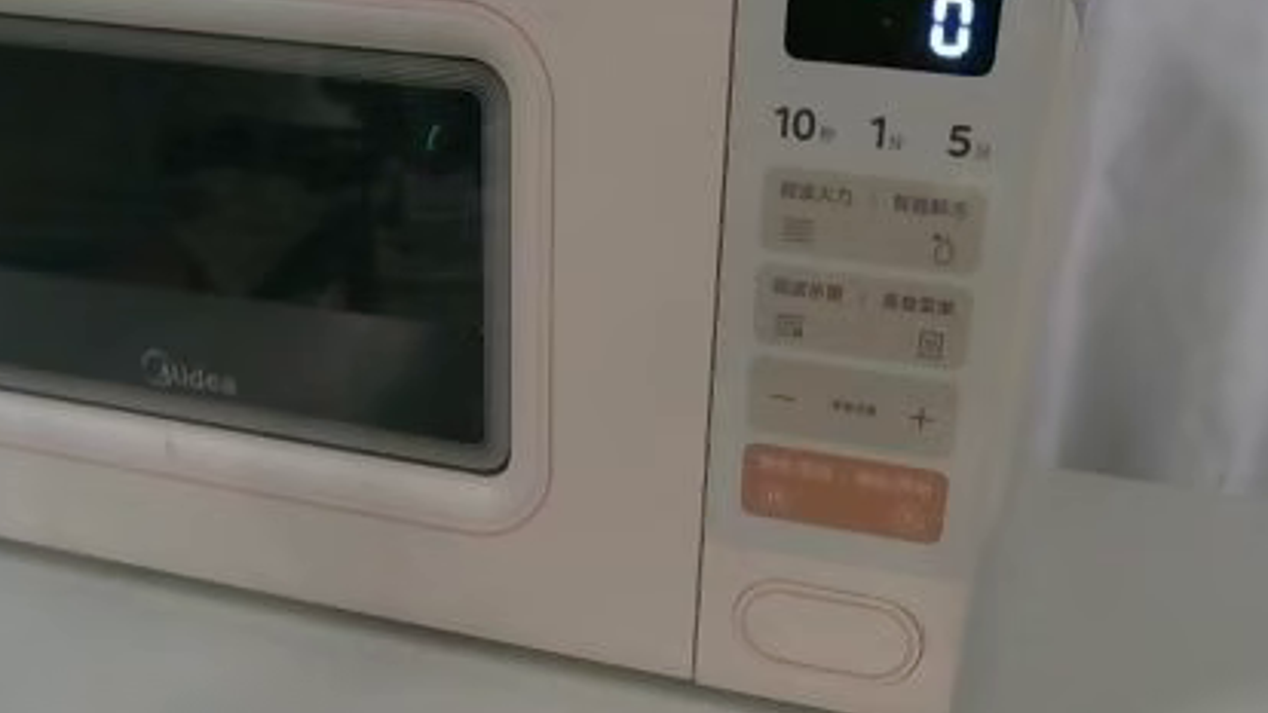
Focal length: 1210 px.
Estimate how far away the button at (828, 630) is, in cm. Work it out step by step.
Real span ≈ 5.6 cm
Edges: (737, 614), (921, 647)
Span in the image = √((921 - 737)² + (647 - 614)²) = 187 px
Distance = focal length × real span / span in the image = 1210 × 5.6 / 187 = 36.2 cm
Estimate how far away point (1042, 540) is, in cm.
51.9
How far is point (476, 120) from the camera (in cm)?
33.4
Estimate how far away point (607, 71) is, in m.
0.317
